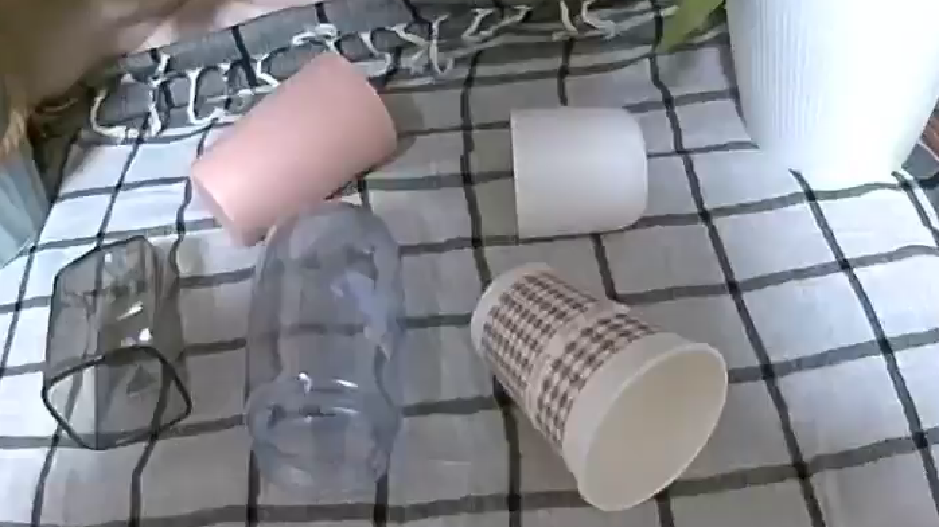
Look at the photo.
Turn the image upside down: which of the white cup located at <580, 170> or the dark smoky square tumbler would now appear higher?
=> the dark smoky square tumbler
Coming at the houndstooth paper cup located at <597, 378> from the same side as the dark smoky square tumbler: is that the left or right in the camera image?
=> left
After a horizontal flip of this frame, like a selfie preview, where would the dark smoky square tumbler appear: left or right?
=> right
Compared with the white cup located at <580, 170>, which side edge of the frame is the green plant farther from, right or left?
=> left
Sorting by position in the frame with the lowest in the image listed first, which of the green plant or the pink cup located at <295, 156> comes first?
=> the pink cup
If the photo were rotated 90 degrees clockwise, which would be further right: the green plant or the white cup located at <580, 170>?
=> the green plant
